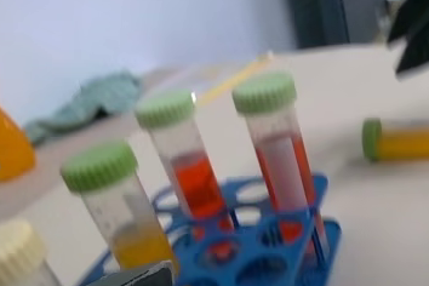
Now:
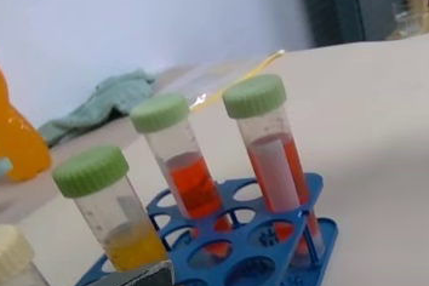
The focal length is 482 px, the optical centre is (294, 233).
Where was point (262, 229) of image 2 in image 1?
[266, 229]
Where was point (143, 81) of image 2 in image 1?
[129, 82]
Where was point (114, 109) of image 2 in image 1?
[100, 109]
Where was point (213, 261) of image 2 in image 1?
[221, 260]
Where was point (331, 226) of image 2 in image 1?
[334, 226]
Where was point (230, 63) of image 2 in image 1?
[218, 65]
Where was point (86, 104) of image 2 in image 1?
[71, 104]
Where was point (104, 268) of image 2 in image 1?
[107, 267]
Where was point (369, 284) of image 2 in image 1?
[376, 283]
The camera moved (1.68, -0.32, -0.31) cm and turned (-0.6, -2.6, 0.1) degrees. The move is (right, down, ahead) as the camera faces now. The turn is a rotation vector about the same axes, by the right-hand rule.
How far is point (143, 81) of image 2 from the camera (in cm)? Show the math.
Same point in image 1: (129, 82)
Lens distortion: small
Without the rotation = (129, 82) rotated by (0.6, 2.6, -0.1) degrees = (152, 79)
Disparity in x = 152 − 143 = 9 px, too small to triangulate
Depth ≈ 80.7 cm
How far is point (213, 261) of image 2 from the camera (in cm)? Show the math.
Same point in image 1: (221, 260)
Lens distortion: small
Without the rotation = (221, 260) rotated by (0.6, 2.6, -0.1) degrees = (243, 255)
Disparity in x = 243 − 213 = 30 px
Pixels from centre = 243 − 294 = -51 px
Depth = (focal length × move right − pixels from centre × move ahead) ÷ disparity = (482 × 1.68 − (-51) × (-0.31)) ÷ 30 = (809.76 − 15.81) ÷ 30 = 793.95 ÷ 30 = 26.5 cm
